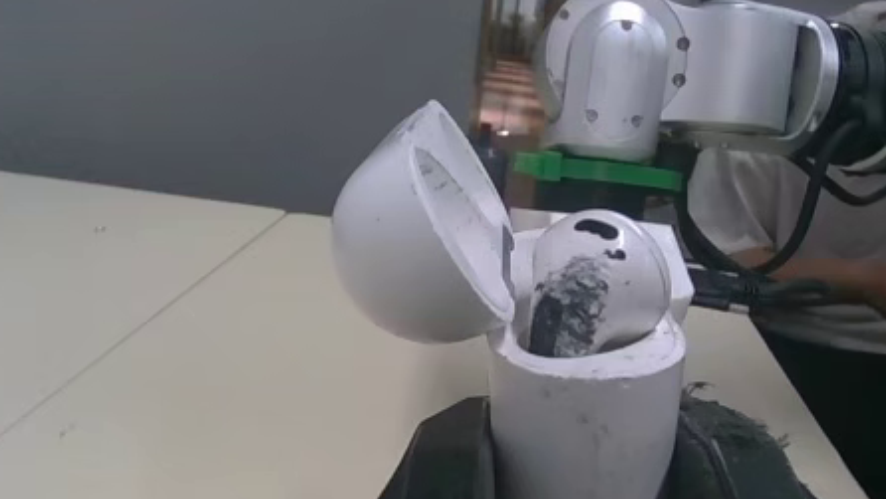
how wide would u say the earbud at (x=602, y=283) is 14 millimeters.
